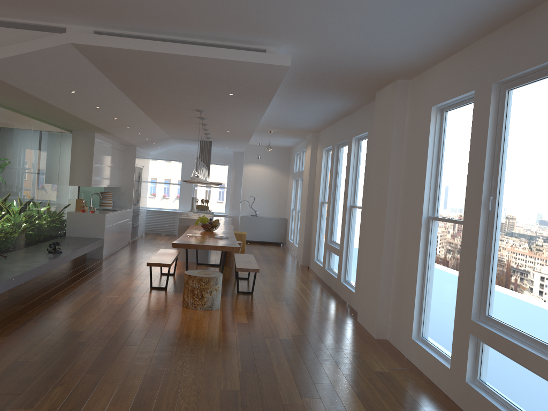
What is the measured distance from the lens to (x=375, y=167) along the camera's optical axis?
5.40 m

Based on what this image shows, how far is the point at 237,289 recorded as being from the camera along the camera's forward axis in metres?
6.64

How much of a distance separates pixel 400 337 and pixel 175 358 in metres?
2.16

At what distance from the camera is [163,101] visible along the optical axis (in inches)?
245

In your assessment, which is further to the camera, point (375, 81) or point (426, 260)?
point (375, 81)

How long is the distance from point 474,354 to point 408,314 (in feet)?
3.64

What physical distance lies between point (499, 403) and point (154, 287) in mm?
4646

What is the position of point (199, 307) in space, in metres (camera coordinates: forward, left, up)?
(5.56, 0.88, -1.20)

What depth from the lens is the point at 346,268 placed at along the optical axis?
6979mm

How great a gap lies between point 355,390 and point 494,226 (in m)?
1.59

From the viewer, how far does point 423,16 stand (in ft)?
10.5

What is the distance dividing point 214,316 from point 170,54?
2889mm

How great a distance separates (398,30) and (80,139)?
6661 mm

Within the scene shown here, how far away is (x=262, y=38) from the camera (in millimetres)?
3916

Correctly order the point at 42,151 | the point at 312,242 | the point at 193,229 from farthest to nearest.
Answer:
the point at 312,242 > the point at 193,229 > the point at 42,151

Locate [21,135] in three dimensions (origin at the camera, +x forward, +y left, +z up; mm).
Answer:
(6434, 3421, 947)

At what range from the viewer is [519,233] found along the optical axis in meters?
3.03

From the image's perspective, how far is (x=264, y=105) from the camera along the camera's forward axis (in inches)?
233

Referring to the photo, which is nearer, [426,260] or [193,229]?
[426,260]

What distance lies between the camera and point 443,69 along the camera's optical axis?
411 cm

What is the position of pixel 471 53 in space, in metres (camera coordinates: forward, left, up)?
(3.66, -1.52, 1.17)

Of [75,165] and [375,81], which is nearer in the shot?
[375,81]

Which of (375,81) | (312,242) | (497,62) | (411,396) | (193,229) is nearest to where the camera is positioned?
(497,62)
